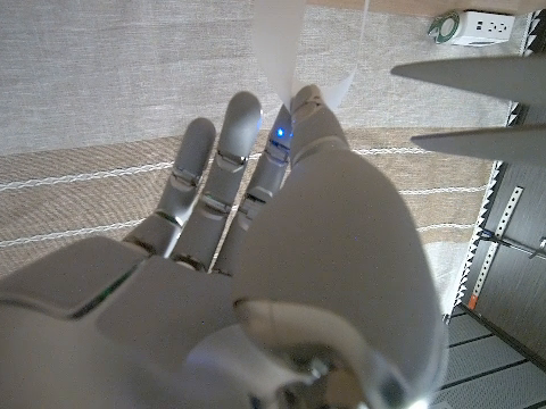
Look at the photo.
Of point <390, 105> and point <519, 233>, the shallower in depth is point <390, 105>.
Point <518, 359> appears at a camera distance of 1634 mm.
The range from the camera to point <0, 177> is 465 mm.
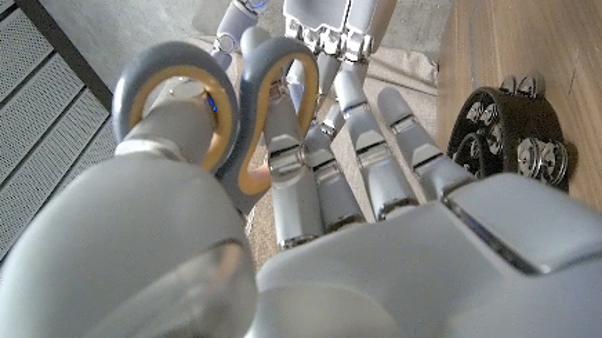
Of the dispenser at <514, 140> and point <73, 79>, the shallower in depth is the dispenser at <514, 140>.
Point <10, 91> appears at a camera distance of 1198 mm.
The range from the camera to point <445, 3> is 830 mm.
